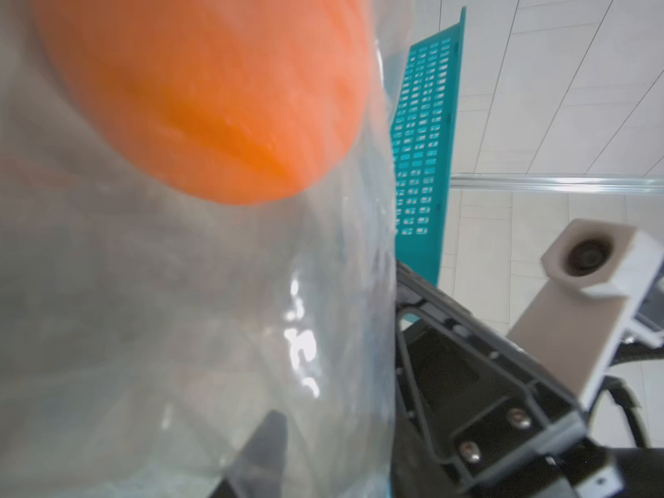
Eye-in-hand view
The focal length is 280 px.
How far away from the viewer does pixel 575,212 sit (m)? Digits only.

0.730

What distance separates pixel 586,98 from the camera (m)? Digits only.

0.552

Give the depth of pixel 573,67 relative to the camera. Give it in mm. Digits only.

515

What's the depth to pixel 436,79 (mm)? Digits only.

319

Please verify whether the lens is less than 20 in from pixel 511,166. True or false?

False

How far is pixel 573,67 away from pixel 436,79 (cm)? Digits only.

39.8

